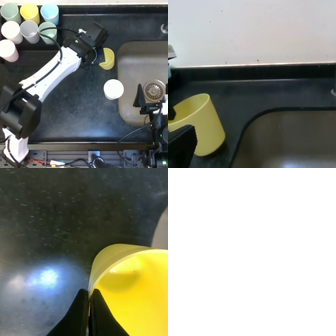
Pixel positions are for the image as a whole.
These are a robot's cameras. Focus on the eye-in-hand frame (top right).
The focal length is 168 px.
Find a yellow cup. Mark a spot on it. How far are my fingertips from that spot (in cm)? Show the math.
Where the fingertips would meet: pixel (277, 138), depth ≈ 9.7 cm
Yellow cup: pixel (198, 124), depth ≈ 24.0 cm
Ahead = object depth − fingertip depth = 24.0 − 9.7 = 14.3 cm
Right of the fingertips ≈ -11.4 cm
Down from the fingertips ≈ 3.1 cm
Distance = √(ahead² + right² + down²) = √(14.3² + (-11.4)² + 3.1²) = 18.5 cm
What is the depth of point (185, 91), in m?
0.477
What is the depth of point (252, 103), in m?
0.405
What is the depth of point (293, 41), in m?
0.477
